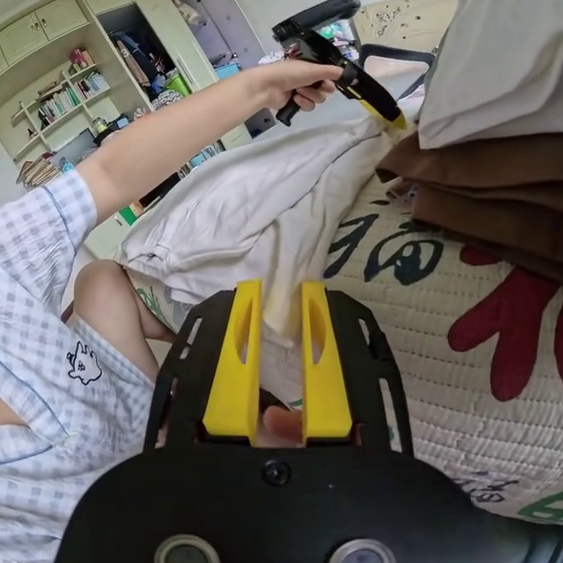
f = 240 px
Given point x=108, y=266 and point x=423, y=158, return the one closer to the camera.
point x=423, y=158
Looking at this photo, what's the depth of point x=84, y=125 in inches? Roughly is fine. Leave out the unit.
67
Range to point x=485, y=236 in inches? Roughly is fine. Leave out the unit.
5
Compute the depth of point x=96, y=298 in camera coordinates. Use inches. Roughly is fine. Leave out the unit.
18
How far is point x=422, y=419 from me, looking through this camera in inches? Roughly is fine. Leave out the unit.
5
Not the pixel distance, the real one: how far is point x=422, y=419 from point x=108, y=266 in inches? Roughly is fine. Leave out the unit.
25
